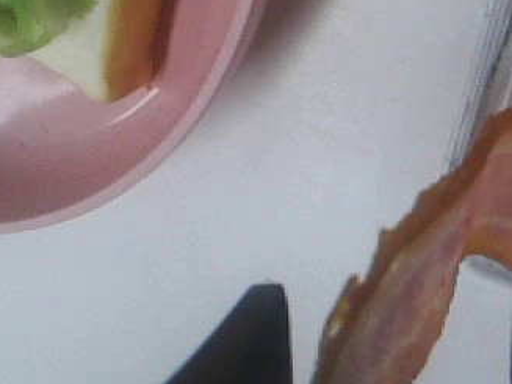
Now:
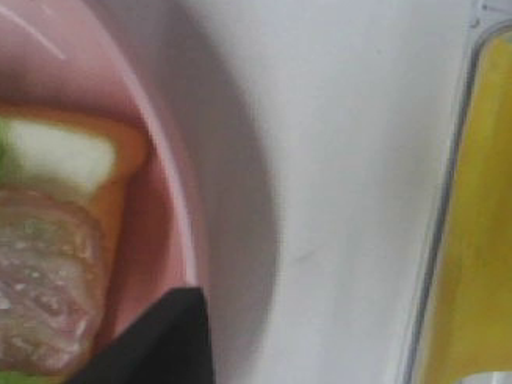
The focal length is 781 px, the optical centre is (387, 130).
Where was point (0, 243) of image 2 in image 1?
out of view
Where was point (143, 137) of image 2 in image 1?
out of view
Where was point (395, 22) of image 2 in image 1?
out of view
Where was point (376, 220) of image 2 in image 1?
out of view
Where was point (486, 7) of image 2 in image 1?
out of view
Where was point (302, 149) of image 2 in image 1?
out of view
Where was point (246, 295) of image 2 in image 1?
out of view
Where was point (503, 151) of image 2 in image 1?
out of view
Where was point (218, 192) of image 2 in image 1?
out of view
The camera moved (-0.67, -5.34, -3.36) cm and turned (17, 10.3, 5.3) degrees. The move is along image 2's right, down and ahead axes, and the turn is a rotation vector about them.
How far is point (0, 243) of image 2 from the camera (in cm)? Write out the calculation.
Same point in image 1: out of view, so can't triangulate
Depth ≈ 18.4 cm
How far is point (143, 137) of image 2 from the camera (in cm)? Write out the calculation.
Same point in image 1: out of view, so can't triangulate
Depth ≈ 20.1 cm
